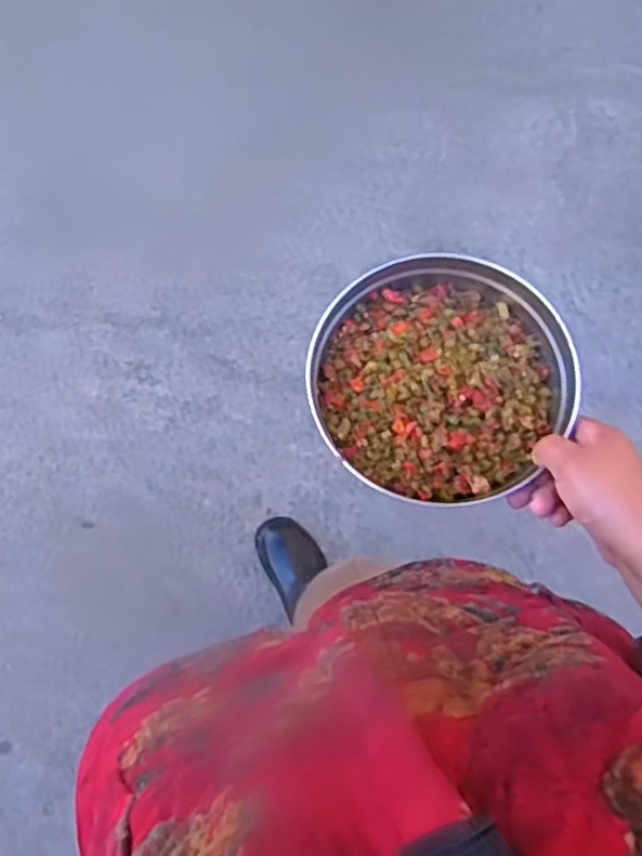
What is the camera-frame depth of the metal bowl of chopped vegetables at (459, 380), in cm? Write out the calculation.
Edge pixels: (306, 382), (582, 382)
Actual span across the view ≈ 21.9 cm
Span in pixels = 582 - 306 = 276 px
Focal length ≈ 710 px
Distance = focal length * actual span / span in pixels = 710 * 21.9 / 276 = 56.3 cm
